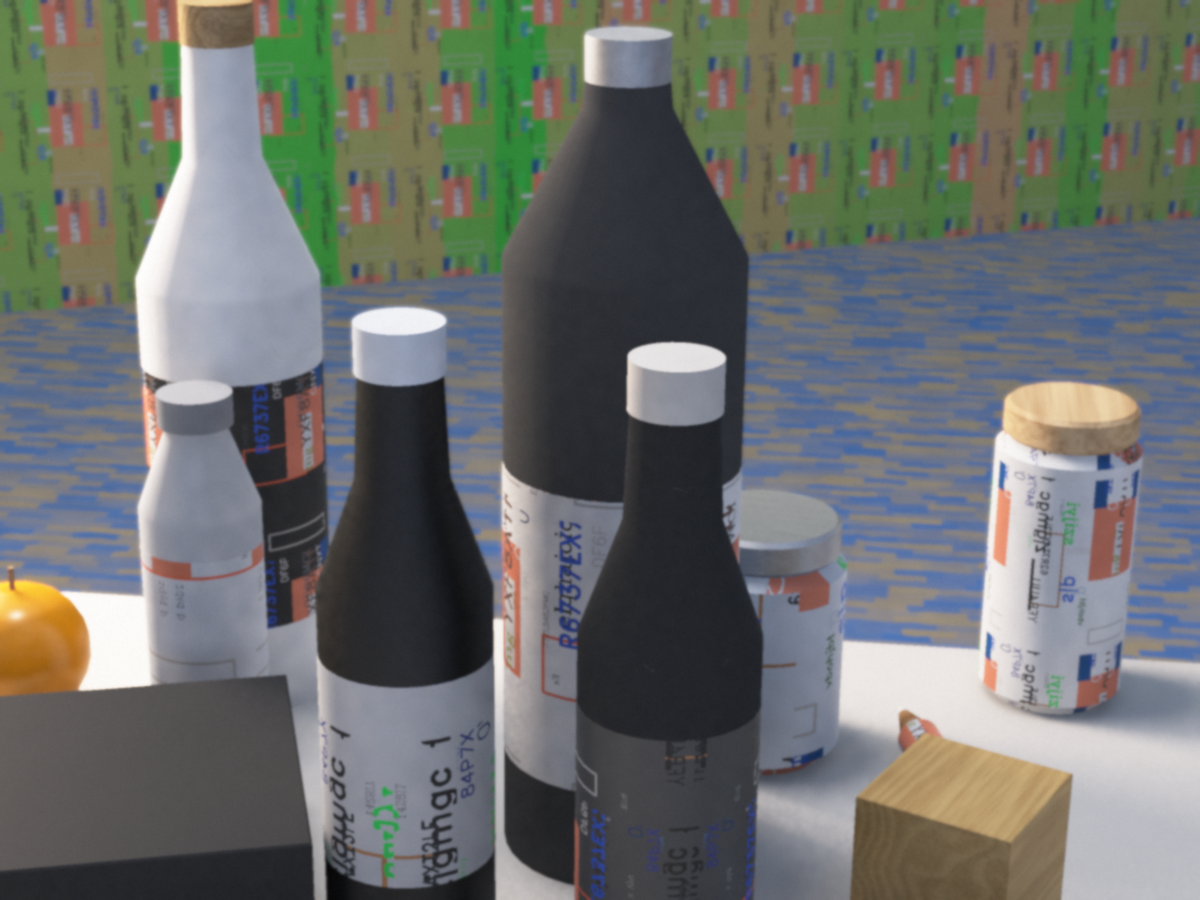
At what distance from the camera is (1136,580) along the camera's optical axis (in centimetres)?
273.3

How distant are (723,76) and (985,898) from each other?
11.257ft

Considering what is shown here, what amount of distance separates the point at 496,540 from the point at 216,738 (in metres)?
2.02

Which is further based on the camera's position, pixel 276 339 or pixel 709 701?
pixel 276 339

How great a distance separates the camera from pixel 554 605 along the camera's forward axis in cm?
78.7

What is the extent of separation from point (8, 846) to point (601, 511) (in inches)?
9.06

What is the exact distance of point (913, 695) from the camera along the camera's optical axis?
0.97 meters

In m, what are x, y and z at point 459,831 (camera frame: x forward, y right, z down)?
(0.743, -0.048, 0.129)

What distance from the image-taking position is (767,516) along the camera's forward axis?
35.21 inches

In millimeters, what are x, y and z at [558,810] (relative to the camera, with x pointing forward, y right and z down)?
(814, -15, 134)

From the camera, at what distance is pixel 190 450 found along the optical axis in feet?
2.83

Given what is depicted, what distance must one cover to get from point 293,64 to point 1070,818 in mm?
3126

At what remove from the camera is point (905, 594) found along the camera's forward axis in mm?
2684

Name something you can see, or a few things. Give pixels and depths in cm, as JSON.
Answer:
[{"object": "bottle", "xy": [405, 642], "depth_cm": 71.2}]

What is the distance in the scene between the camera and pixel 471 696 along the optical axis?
73.1 centimetres

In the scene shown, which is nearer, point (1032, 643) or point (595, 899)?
point (595, 899)

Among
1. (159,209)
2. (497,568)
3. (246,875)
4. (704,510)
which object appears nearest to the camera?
(704,510)

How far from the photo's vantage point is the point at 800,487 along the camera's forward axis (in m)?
3.03
